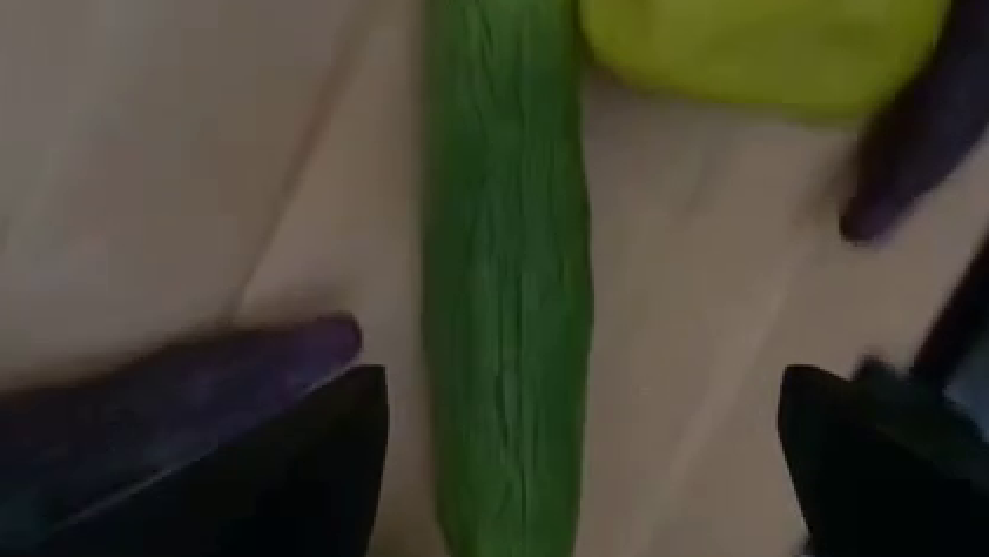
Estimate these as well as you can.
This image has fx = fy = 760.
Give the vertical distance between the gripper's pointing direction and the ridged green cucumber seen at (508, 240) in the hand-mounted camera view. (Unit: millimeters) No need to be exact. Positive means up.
+6
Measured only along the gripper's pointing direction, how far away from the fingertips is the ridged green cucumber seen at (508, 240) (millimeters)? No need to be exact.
59
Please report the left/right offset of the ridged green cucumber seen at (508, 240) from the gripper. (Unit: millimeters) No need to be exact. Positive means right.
-14
